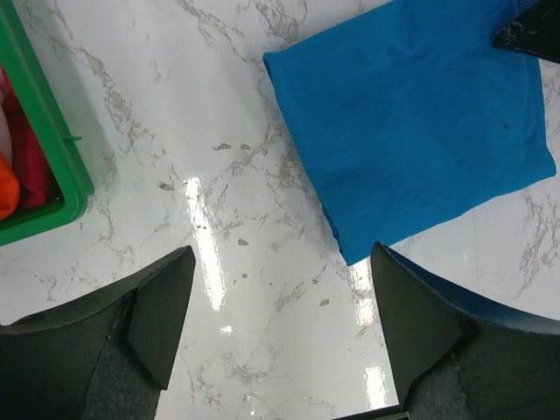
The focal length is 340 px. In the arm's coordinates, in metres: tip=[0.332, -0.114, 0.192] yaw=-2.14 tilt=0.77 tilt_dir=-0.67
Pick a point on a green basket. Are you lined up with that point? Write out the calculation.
Green basket: at (18, 59)
Spot straight below the gripper: (265, 209)
Offset right in the image ≈ -0.171 m
Offset up in the image ≈ 0.115 m
Image right, in the arm's axes = (cos(yaw), sin(yaw)) = (cos(-2.14), sin(-2.14)) = (-0.539, -0.842)
Image up, in the arm's axes = (-sin(yaw), cos(yaw)) = (0.842, -0.539)
Move = offset right · image right + offset up · image up = -0.171 · (-0.539, -0.842) + 0.115 · (0.842, -0.539) = (0.189, 0.082) m
Goal = tip + move = (0.332, -0.114) + (0.189, 0.082) = (0.521, -0.032) m
Distance to move = √(0.189² + 0.082²) = 0.206 m
Lined up (within 0.02 m)? 0.206 ≥ 0.02, so no
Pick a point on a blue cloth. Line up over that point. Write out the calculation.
Blue cloth: at (415, 120)
Spot straight below the gripper: (265, 209)
Offset right in the image ≈ 0.137 m
Offset up in the image ≈ 0.081 m
Image right, in the arm's axes = (cos(yaw), sin(yaw)) = (cos(-2.14), sin(-2.14)) = (-0.539, -0.842)
Image up, in the arm's axes = (-sin(yaw), cos(yaw)) = (0.842, -0.539)
Move = offset right · image right + offset up · image up = 0.137 · (-0.539, -0.842) + 0.081 · (0.842, -0.539) = (-0.006, -0.159) m
Goal = tip + move = (0.332, -0.114) + (-0.006, -0.159) = (0.326, -0.273) m
Distance to move = √((-0.006)² + (-0.159)²) = 0.159 m
Lined up before the move (within 0.02 m)? 0.159 ≥ 0.02, so no
